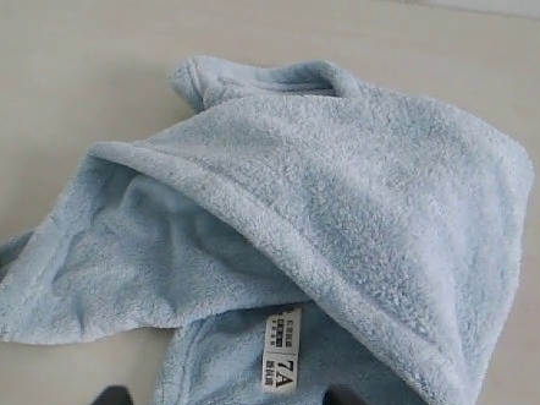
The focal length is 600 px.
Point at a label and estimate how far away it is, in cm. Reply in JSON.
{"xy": [284, 324], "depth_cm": 36.3}
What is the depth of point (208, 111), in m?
0.42
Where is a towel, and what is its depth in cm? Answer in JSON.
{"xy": [321, 229], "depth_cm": 34.0}
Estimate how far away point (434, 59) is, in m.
0.50
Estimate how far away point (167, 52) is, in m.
0.56
